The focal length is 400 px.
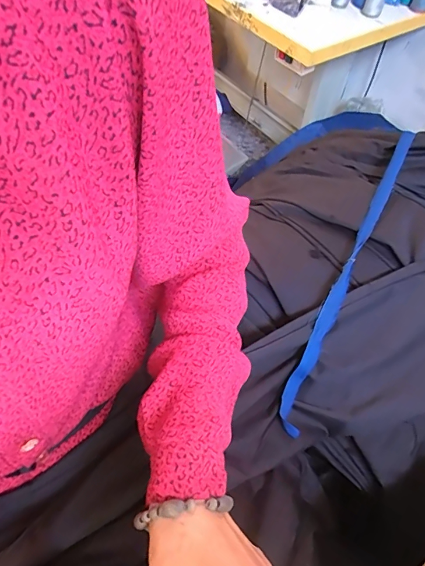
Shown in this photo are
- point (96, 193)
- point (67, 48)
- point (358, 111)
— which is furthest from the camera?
point (358, 111)

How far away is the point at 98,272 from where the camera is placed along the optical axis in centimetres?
21.9

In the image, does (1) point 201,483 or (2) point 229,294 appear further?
(2) point 229,294

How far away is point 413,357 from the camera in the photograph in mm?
500

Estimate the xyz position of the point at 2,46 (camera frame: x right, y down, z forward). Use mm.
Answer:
(-78, -88, 150)

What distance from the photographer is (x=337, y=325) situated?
508mm

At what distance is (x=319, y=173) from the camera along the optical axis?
0.682 metres

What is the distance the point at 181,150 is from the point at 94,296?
105mm

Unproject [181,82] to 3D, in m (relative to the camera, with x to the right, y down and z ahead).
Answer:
(-0.017, -0.110, 0.220)

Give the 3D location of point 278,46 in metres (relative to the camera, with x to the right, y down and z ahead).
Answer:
(0.172, -0.616, 1.040)

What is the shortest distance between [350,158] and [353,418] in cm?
44.9

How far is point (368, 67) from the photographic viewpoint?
1.369 meters

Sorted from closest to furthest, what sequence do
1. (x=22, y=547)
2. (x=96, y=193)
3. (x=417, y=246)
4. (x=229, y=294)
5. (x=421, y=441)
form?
(x=96, y=193) → (x=229, y=294) → (x=22, y=547) → (x=421, y=441) → (x=417, y=246)

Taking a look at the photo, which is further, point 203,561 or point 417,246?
point 417,246

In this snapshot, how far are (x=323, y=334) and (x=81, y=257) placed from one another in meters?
0.366

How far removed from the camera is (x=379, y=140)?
67.4 centimetres

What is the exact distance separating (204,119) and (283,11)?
3.477 feet

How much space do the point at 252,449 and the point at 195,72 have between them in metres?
0.405

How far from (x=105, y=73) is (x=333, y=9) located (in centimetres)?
122.3

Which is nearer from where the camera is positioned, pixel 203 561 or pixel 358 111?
pixel 203 561

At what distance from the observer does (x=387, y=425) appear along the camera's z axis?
0.487 meters

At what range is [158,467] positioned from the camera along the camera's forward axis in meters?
0.255

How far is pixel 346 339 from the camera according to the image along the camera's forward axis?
1.652 feet
